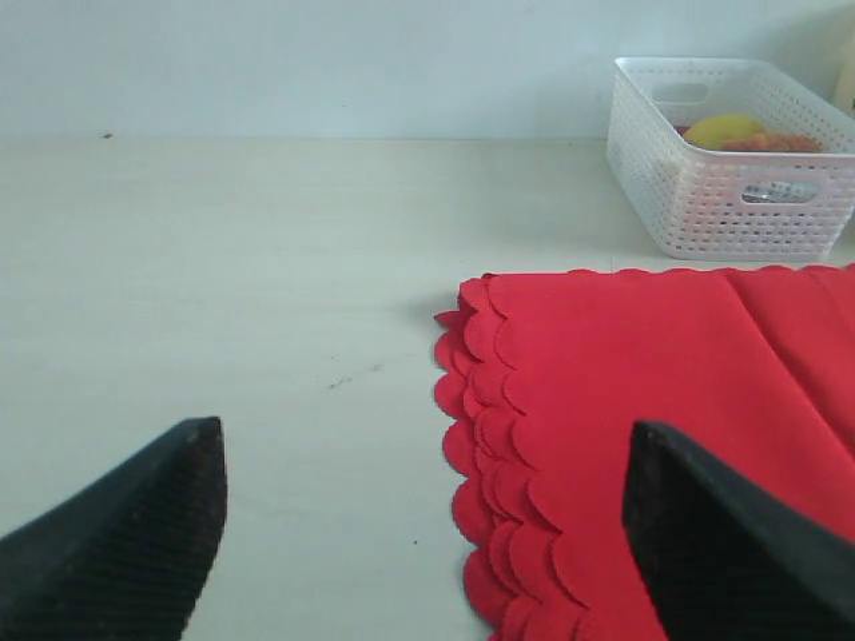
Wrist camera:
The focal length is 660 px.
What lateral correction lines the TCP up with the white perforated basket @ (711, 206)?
Roughly 196 millimetres to the right for the white perforated basket @ (711, 206).

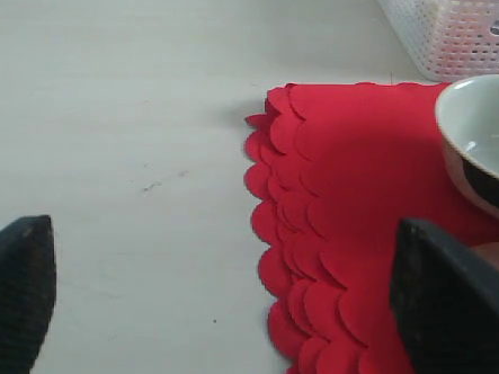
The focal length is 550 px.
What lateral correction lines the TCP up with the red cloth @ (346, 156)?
Roughly 82 millimetres to the right for the red cloth @ (346, 156).

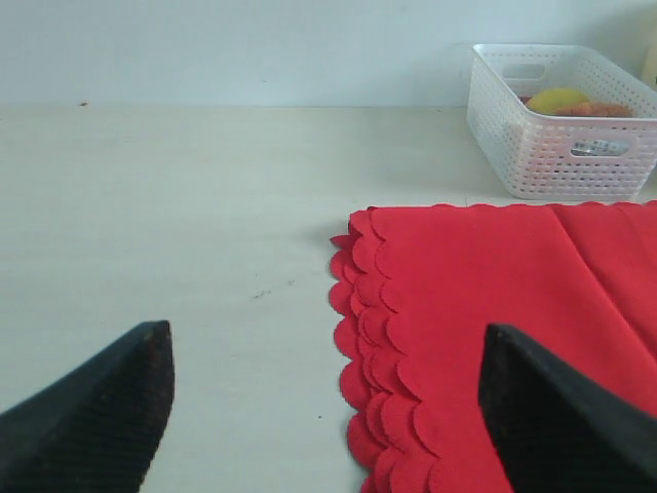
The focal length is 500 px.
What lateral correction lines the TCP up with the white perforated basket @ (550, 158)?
Roughly 201 millimetres to the right for the white perforated basket @ (550, 158).

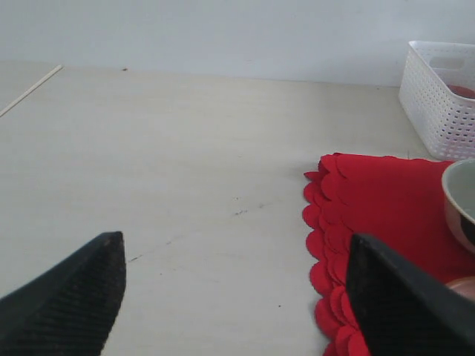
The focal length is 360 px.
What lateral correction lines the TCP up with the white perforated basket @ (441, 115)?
Roughly 232 millimetres to the right for the white perforated basket @ (441, 115).

